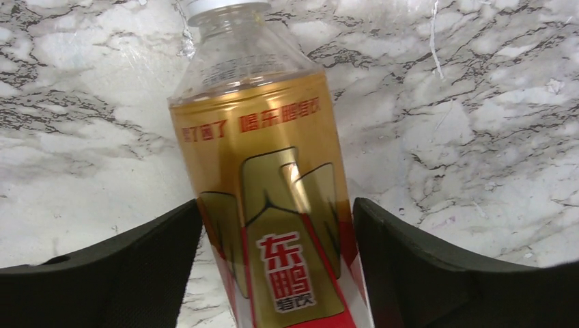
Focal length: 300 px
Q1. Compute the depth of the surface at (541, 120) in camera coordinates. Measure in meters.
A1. 0.181 meters

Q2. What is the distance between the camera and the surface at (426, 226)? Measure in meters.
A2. 0.199 meters

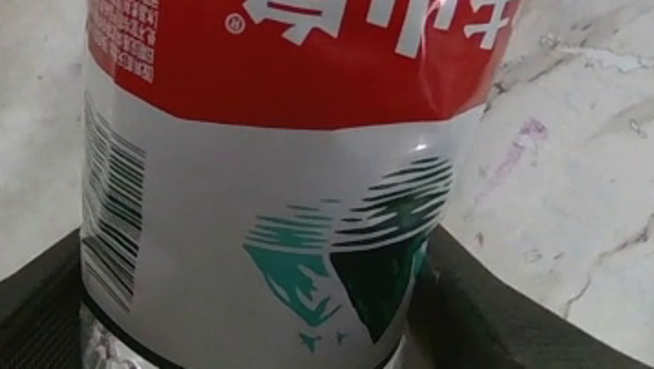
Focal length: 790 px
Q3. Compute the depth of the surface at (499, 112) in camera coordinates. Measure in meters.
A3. 0.161 meters

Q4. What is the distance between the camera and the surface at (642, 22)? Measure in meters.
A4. 0.153 meters

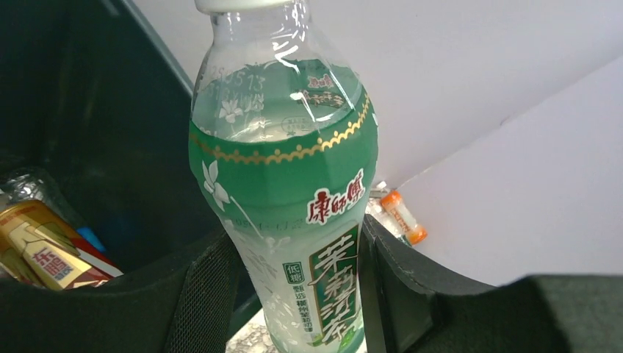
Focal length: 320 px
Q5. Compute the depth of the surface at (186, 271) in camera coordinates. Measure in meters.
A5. 0.082 meters

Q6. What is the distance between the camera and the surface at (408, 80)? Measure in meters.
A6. 0.591 meters

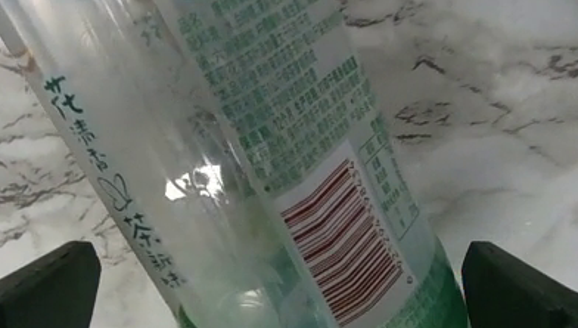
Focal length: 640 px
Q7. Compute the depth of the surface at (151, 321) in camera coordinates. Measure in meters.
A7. 0.199 meters

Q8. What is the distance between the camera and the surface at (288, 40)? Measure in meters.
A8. 0.106 meters

